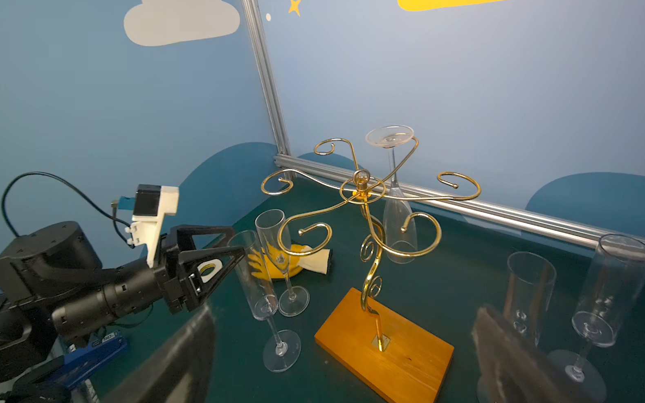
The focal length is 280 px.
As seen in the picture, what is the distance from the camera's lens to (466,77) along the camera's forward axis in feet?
1.779

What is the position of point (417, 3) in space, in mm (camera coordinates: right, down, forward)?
(201, -387, 527)

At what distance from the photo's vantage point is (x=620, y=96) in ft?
1.340

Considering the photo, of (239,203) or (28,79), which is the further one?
(239,203)

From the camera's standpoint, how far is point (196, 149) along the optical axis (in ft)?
2.657

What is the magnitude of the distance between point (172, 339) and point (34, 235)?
358mm

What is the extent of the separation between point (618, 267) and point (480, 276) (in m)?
0.305

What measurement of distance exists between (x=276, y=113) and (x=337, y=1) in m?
0.414

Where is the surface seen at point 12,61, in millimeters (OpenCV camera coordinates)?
(-571, -243, 516)

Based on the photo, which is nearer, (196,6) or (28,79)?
(28,79)

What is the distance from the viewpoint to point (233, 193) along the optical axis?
0.939 metres

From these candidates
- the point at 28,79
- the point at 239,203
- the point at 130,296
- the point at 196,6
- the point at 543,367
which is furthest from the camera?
the point at 239,203

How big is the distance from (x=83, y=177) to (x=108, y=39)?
291 millimetres

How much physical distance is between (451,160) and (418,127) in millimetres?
111

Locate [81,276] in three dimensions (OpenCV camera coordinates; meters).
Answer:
(-0.260, 0.073, 0.324)

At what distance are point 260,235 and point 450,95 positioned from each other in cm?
48.9

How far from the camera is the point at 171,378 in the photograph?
81 mm

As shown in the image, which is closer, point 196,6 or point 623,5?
point 623,5

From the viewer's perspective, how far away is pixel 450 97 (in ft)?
1.918

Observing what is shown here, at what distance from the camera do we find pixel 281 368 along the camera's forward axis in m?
0.529

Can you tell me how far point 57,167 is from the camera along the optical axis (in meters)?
0.604

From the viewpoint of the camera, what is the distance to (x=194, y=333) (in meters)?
0.090

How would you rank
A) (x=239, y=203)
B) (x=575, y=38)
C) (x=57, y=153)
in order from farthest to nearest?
(x=239, y=203) → (x=57, y=153) → (x=575, y=38)
